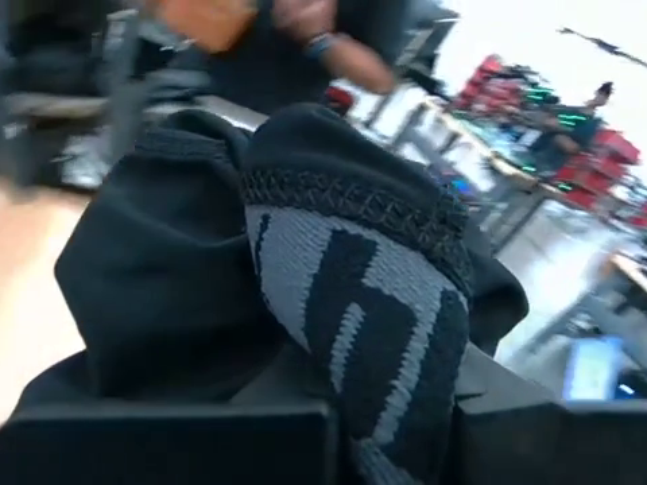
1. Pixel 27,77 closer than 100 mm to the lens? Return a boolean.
false
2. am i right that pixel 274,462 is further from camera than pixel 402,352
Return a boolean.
false
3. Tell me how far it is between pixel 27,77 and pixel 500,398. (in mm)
315
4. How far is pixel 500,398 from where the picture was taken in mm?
58
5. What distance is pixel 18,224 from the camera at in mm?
466
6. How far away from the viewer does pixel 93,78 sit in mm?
282
